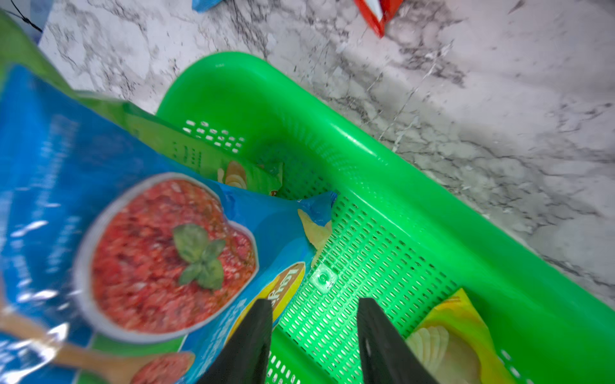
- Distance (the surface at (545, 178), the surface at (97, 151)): 301 mm
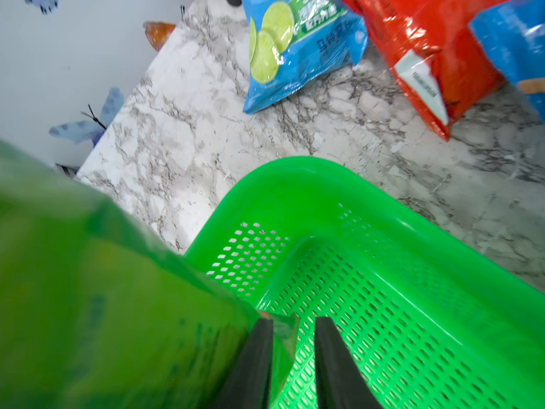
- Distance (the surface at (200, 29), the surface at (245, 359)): 447 mm
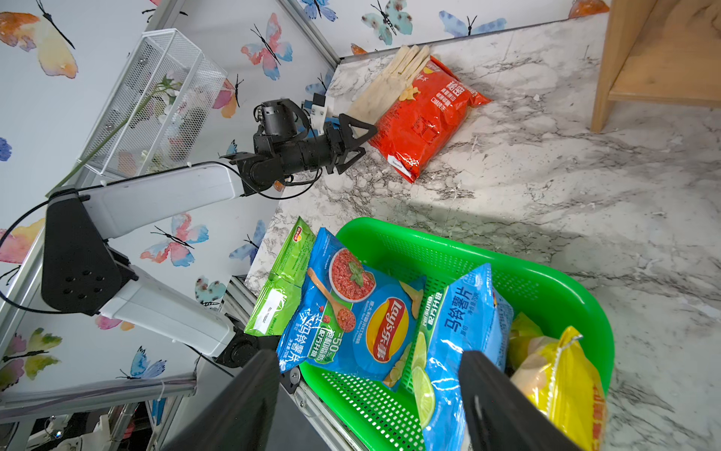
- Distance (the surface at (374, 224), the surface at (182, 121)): 401 mm
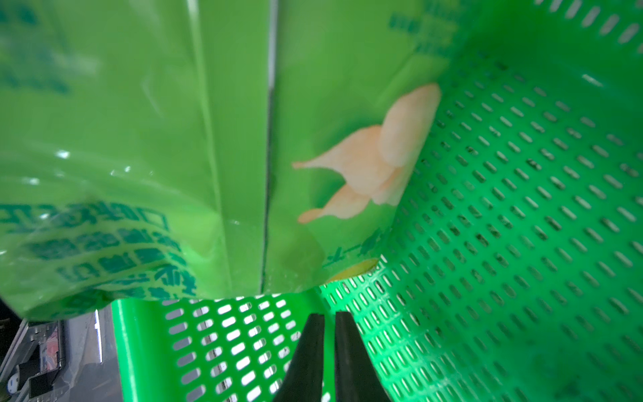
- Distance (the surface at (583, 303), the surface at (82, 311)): 203 mm
